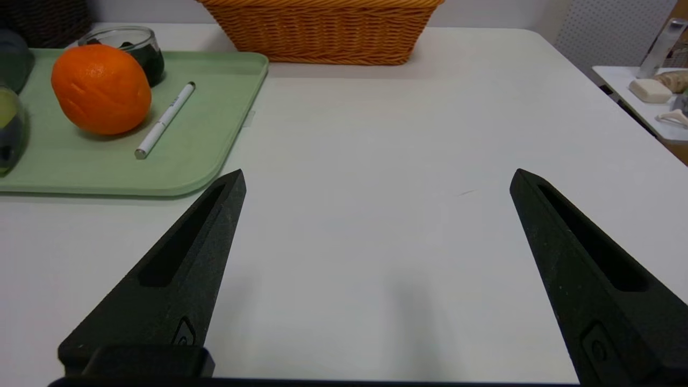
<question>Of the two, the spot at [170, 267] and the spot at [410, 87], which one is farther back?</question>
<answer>the spot at [410, 87]</answer>
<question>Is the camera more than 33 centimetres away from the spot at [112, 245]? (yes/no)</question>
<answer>no</answer>
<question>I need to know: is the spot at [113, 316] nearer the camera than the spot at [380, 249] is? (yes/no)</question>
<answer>yes</answer>
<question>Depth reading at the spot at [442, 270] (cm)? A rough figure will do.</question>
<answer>22 centimetres</answer>
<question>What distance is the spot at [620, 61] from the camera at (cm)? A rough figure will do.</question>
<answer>111 centimetres</answer>
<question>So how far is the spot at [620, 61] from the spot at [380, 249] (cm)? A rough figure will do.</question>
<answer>131 centimetres</answer>
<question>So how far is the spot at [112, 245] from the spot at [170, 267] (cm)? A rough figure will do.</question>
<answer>19 centimetres</answer>
